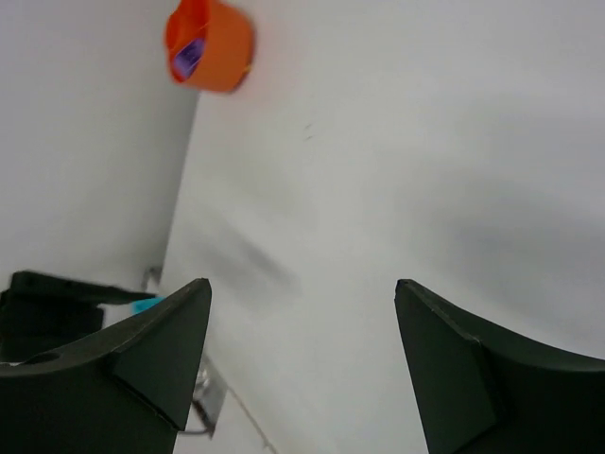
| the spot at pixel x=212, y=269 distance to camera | 72.0 centimetres |
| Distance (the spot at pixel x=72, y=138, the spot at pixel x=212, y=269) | 37.8 centimetres |
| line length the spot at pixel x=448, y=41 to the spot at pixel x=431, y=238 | 20.7 centimetres |
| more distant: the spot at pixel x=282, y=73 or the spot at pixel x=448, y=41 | the spot at pixel x=282, y=73 |
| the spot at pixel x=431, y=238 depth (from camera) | 39.6 centimetres |
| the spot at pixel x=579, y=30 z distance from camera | 30.4 centimetres |
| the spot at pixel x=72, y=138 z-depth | 72.5 centimetres |
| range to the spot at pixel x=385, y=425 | 43.4 centimetres |
